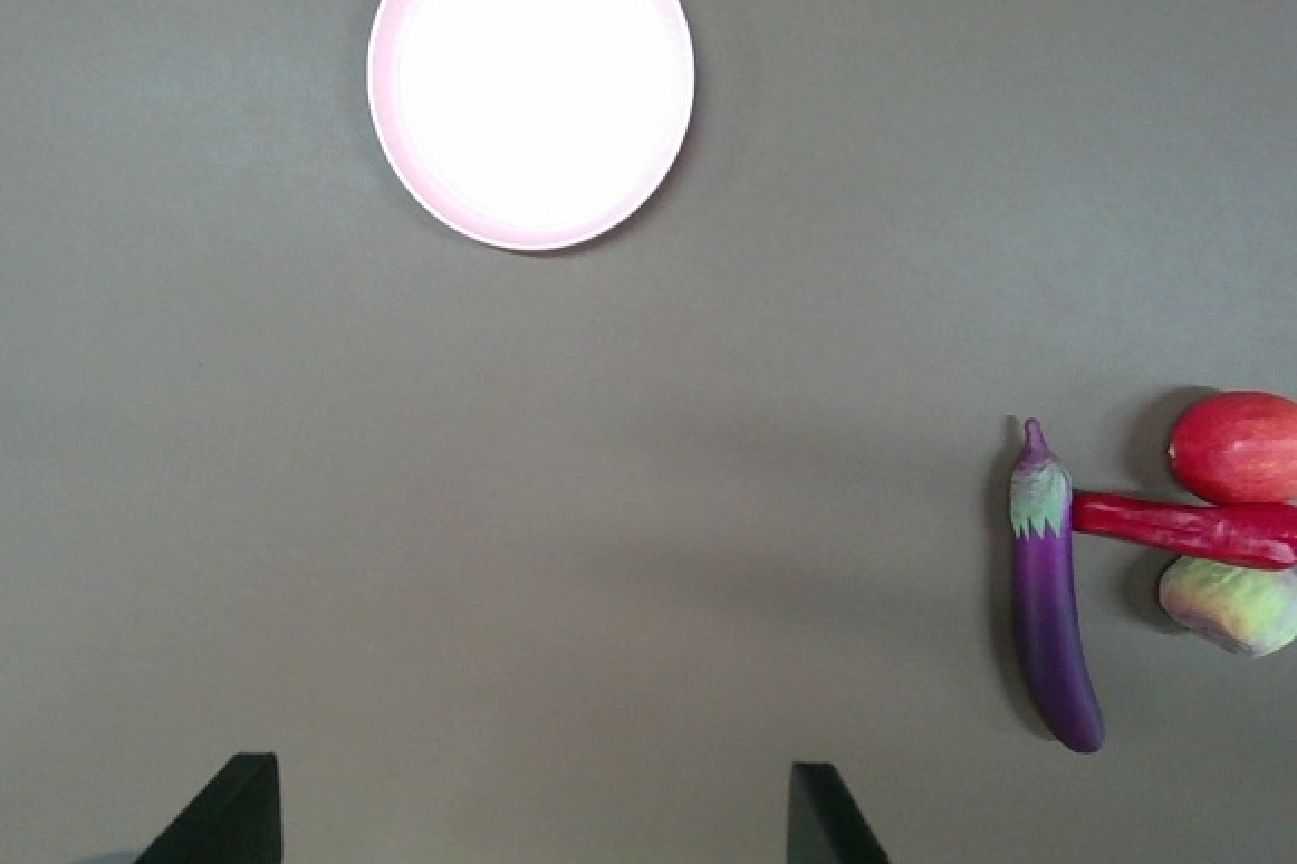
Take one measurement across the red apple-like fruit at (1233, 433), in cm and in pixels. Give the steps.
Physical size: about 7.1 cm
Opposite edges: (1233, 391), (1233, 503)
Size in pixels = 503 - 391 = 112 px
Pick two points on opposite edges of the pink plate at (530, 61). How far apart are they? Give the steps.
Physical size: about 19.7 cm
Opposite edges: (369, 94), (693, 94)
Size in pixels = 693 - 369 = 324 px
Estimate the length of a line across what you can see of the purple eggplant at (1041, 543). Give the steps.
Physical size: about 23.6 cm
Opposite edges: (1025, 423), (1068, 746)
Size in pixels = sqrt((1068 - 1025)^2 + (746 - 423)^2) = 326 px
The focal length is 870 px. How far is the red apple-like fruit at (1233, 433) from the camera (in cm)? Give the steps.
Distance from the camera = focal length * physical size / size in pixels = 870 * 7.1 / 112 = 55.2 cm
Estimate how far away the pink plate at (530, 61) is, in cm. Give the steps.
Distance from the camera = focal length * physical size / size in pixels = 870 * 19.7 / 324 = 52.9 cm
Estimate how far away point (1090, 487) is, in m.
0.600
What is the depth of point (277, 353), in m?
0.586
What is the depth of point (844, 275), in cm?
56.8
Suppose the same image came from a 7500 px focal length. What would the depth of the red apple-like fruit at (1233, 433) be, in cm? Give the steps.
Distance from the camera = focal length * physical size / size in pixels = 7500 * 7.1 / 112 = 475.4 cm
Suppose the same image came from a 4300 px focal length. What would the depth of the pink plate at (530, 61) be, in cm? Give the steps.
Distance from the camera = focal length * physical size / size in pixels = 4300 * 19.7 / 324 = 261.5 cm
